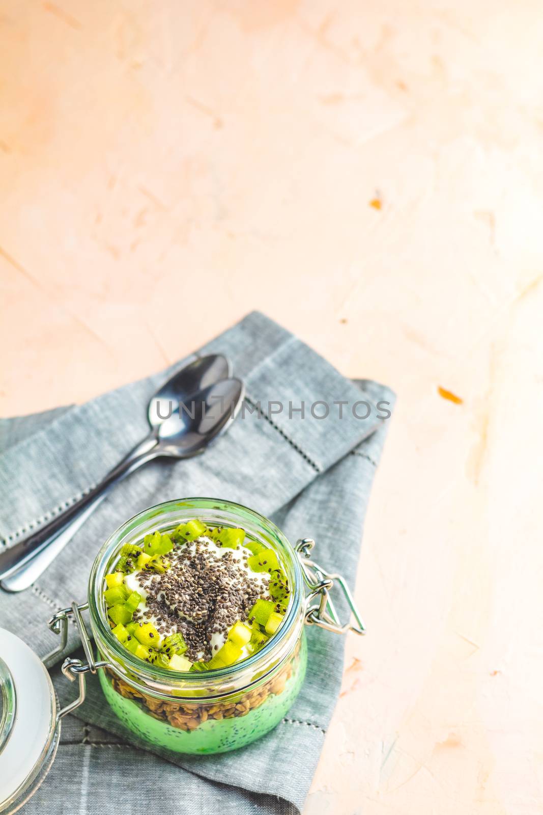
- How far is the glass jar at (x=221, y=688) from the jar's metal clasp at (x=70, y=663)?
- Looks like 2.9in.
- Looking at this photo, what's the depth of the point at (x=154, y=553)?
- 21.9in, roughly.
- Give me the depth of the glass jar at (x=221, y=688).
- That's 20.2in.
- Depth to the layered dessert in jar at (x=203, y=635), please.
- About 20.8in.
